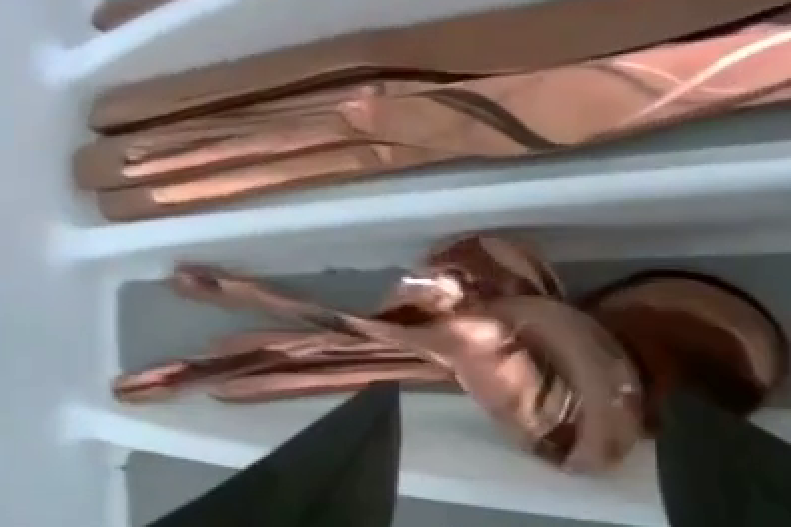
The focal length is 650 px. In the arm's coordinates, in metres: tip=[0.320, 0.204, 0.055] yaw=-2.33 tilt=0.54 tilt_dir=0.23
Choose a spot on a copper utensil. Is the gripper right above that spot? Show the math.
Copper utensil: at (545, 35)
Going straight down, the gripper lands at: (557, 381)
Error right in the picture ≈ -0.015 m
Error up in the picture ≈ 0.075 m
Picture right, in the arm's axes = (cos(yaw), sin(yaw)) = (cos(-2.33), sin(-2.33)) = (-0.688, -0.725)
Picture up, in the arm's axes = (-sin(yaw), cos(yaw)) = (0.725, -0.688)
Move = error right × picture right + error up × picture up = -0.015 × (-0.688, -0.725) + 0.075 × (0.725, -0.688) = (0.065, -0.041) m
Goal = tip + move = (0.320, 0.204) + (0.065, -0.041) = (0.385, 0.163) m
Length of the move = √(0.065² + (-0.041)²) = 0.077 m
Lined up (within 0.02 m)? 0.077 ≥ 0.02, so no
